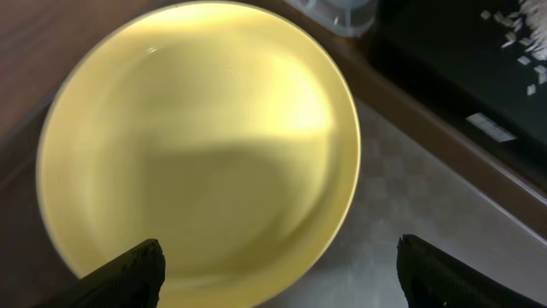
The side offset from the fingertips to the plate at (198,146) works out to 4.9 cm to the left.
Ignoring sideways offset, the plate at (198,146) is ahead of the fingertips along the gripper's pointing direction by 9.2 cm.
